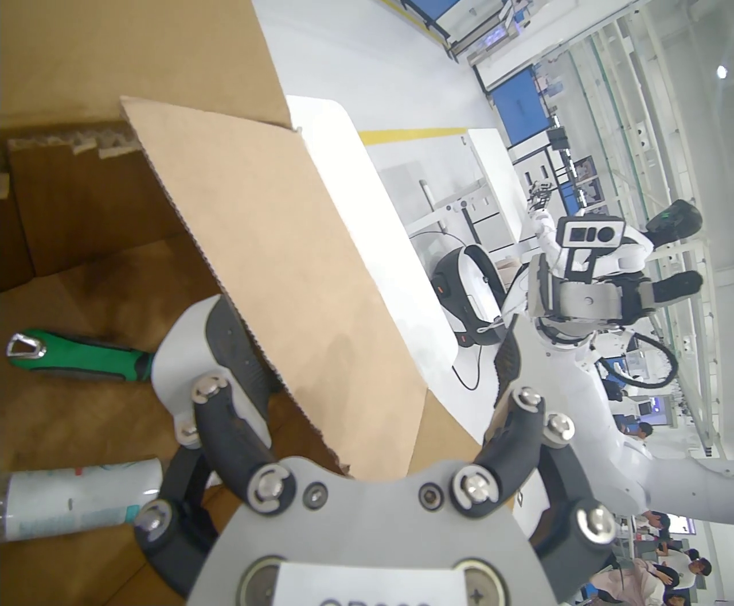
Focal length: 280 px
From the camera's viewpoint, is the point at (399, 136) closer in than the point at (399, 315)? (Y/N)
N
The point at (399, 136) is how far from the point at (399, 315)? Answer in mm. Leave out the unit.
2184
Tell me how far into the scene the point at (121, 384) sits, measured from the camera. Answer in mm. Leave out the unit.
204
Work out how far the point at (224, 574) is from the camera's viewpoint. Answer in mm. Leave out the unit.
48
camera-to-point at (597, 181) minus camera-to-point at (253, 459)? Answer in mm. Leave out the unit.
5309
how far between the point at (597, 181) and the point at (231, 466)
Answer in mm. Leave out the unit.
7495
Kindly provide the distance between the point at (121, 384) and the point at (224, 574). Answer in mm. Leave out the unit.
230
